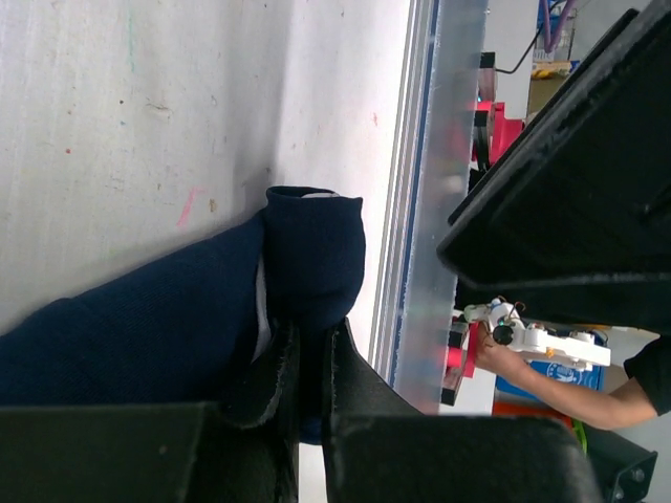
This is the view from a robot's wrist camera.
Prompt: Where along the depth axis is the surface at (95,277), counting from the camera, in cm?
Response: 8.2 cm

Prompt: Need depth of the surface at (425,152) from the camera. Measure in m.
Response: 0.370 m

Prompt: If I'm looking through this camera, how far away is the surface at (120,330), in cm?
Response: 8.0 cm

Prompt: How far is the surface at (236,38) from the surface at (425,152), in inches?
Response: 10.9 in

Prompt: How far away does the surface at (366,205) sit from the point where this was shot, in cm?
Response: 24.9 cm

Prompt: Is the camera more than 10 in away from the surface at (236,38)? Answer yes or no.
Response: no

